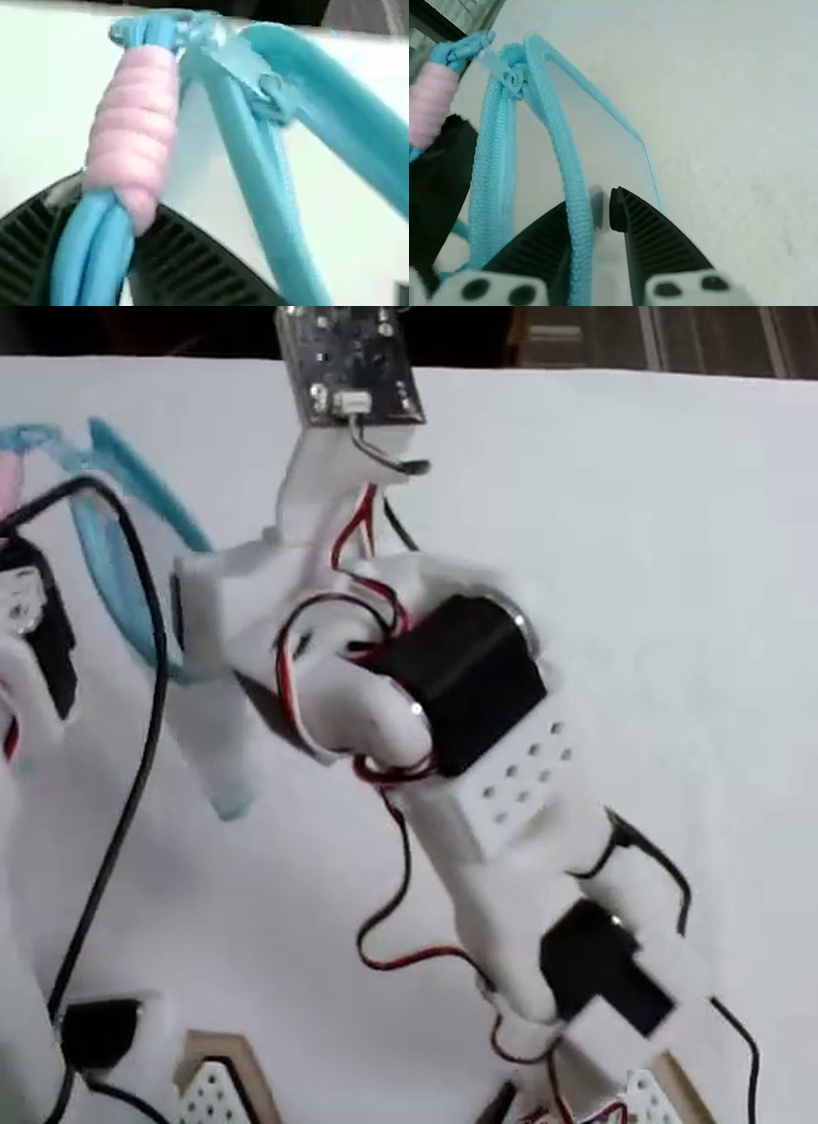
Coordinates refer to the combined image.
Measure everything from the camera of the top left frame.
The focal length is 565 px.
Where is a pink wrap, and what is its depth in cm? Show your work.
Position in the image: (133, 125)
Endpoints: (92, 128), (171, 146)
Size in pixels = √((171 - 92)² + (146 - 128)²) = 81 px
Real size ≈ 1.8 cm
Distance from the camera = focal length · real size / size in pixels = 565 · 1.8 / 81 = 12.6 cm
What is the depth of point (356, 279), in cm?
38.9
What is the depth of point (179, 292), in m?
0.09
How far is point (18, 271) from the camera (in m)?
0.10
